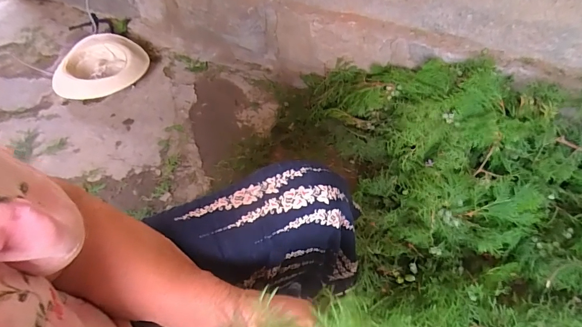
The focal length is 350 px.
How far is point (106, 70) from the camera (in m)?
1.093
